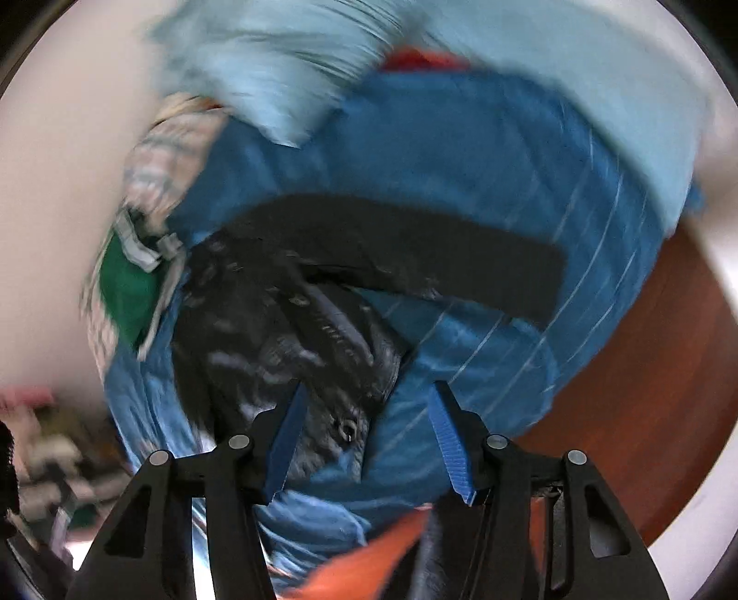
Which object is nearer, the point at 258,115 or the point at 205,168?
the point at 258,115

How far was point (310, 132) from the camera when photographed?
41.0 centimetres

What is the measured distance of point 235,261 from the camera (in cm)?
42.7

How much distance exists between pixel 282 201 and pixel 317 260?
0.13m

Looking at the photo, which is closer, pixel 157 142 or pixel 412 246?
pixel 412 246

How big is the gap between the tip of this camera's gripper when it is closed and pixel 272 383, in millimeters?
308

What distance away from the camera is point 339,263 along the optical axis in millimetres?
356

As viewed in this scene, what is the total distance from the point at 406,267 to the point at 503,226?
13.4 centimetres

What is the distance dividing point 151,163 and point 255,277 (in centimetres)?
59.7

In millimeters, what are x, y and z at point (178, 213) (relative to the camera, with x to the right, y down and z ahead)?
(-439, -235, 531)

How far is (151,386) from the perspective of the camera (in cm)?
54.8

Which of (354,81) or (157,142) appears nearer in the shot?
(354,81)

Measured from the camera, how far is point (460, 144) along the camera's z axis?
0.33 meters

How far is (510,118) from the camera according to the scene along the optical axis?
29.7cm

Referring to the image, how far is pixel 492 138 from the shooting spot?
30.9 centimetres

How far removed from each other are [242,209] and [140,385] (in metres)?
0.53

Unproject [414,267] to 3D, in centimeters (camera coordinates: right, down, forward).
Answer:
(5.7, -5.3, 32.9)

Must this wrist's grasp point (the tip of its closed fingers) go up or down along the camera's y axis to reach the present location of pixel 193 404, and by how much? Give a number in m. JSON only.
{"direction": "down", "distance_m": 0.134}

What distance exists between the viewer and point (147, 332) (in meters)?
0.55

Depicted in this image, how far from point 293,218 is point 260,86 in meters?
0.24

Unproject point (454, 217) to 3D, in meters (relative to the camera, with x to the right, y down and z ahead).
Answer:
(0.109, -0.119, 0.328)

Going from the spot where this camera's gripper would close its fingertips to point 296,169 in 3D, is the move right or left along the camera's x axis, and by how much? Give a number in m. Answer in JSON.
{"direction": "left", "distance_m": 0.115}

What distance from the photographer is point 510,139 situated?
29.9 cm

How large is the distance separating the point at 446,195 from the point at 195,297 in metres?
0.46

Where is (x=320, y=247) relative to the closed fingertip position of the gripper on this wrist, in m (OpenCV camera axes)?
(-0.061, -0.124, 0.238)
